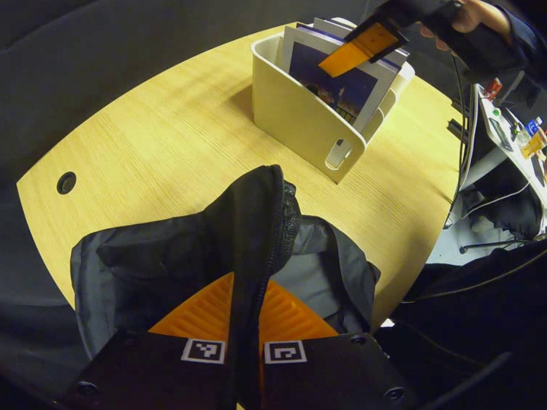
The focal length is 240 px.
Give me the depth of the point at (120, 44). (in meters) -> 0.294 m.
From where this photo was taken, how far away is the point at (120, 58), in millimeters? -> 328 mm.
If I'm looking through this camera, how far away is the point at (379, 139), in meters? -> 0.460 m.
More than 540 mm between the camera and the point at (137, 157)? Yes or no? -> No.
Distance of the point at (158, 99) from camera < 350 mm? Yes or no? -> No.
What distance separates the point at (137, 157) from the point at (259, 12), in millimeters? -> 631 mm.
